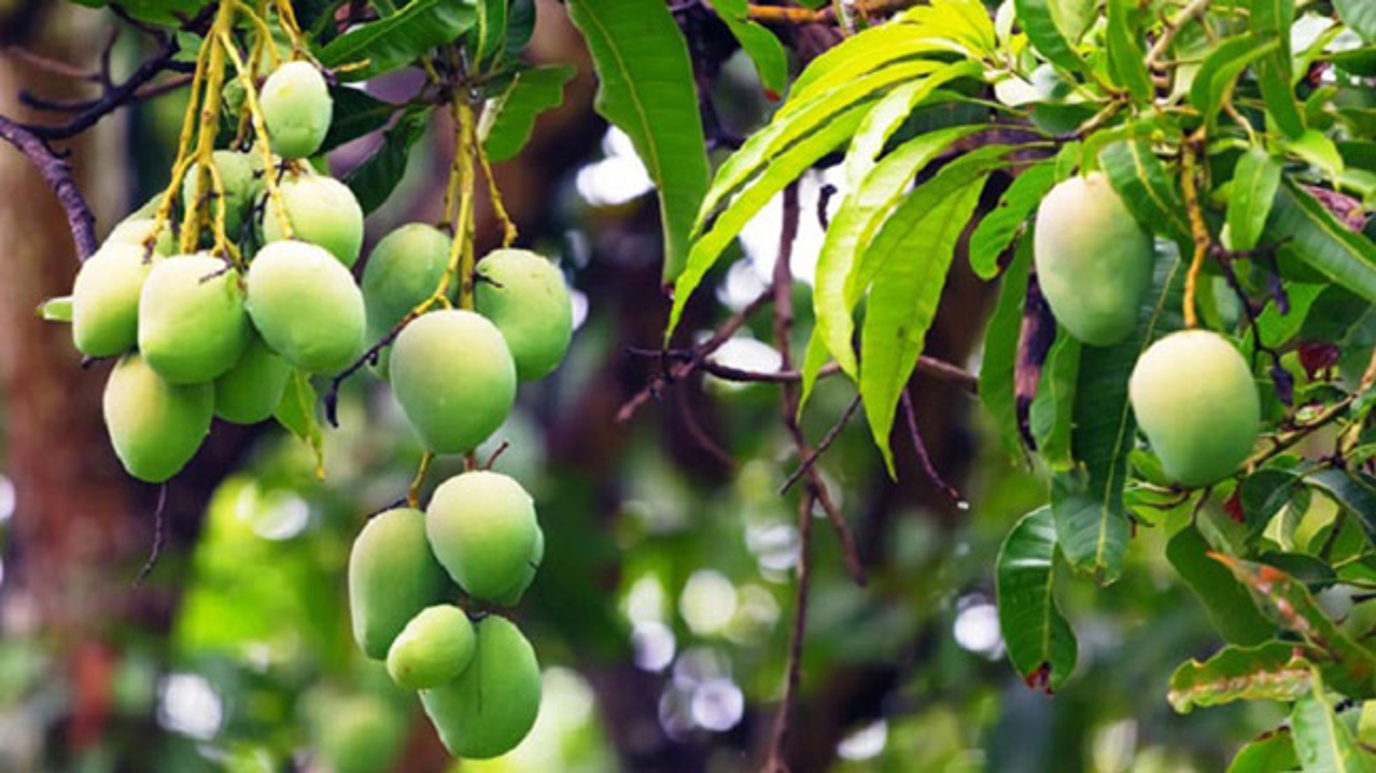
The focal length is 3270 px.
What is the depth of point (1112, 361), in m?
1.917
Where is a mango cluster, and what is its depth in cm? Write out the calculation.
Location: (1110, 310)
Endpoints: (1051, 191), (1235, 471)
Span in pixels = √((1235 - 1051)² + (471 - 191)²) = 335 px
Physical span ≈ 17.7 cm
Distance = focal length · physical span / span in pixels = 3270 · 17.7 / 335 = 172.8 cm
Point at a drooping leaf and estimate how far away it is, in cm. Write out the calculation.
Location: (1034, 604)
Endpoints: (1023, 517), (1048, 689)
Span in pixels = √((1048 - 1023)² + (689 - 517)²) = 174 px
Physical span ≈ 11.2 cm
Distance = focal length · physical span / span in pixels = 3270 · 11.2 / 174 = 210.5 cm
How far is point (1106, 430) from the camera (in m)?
1.930
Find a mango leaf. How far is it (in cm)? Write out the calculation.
Location: (911, 284)
Endpoints: (885, 462), (962, 157)
Span in pixels = √((962 - 885)² + (462 - 157)²) = 315 px
Physical span ≈ 19.4 cm
Distance = focal length · physical span / span in pixels = 3270 · 19.4 / 315 = 201.4 cm
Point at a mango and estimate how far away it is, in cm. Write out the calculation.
Location: (1091, 259)
Endpoints: (1076, 178), (1108, 344)
Span in pixels = √((1108 - 1076)² + (344 - 178)²) = 169 px
Physical span ≈ 9.0 cm
Distance = focal length · physical span / span in pixels = 3270 · 9.0 / 169 = 174.1 cm
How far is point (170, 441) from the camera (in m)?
1.854
